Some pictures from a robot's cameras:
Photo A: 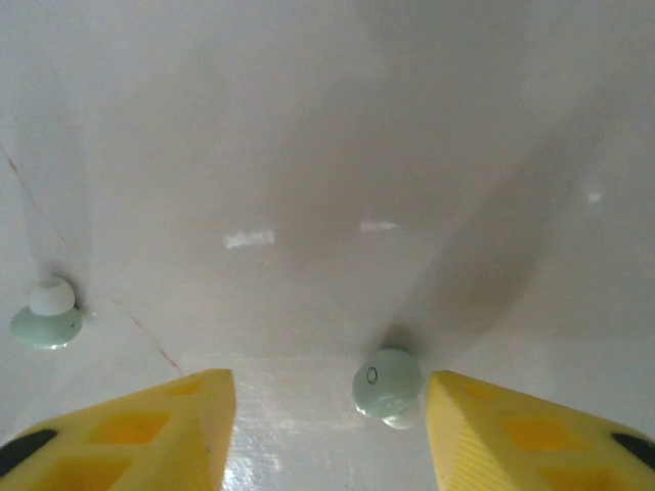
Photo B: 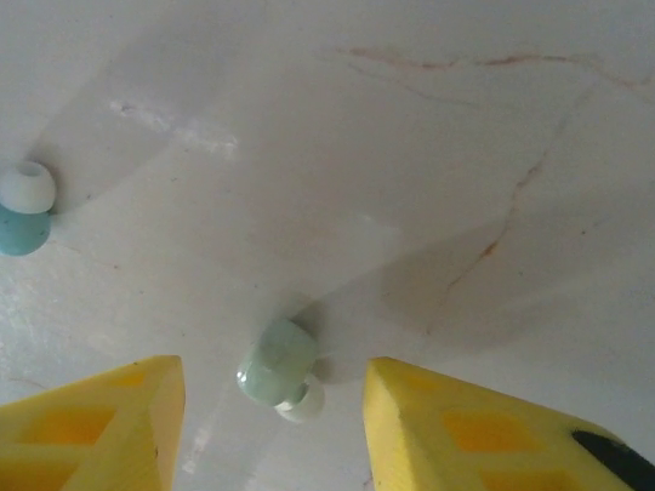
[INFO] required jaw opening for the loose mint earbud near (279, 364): 2.2 cm
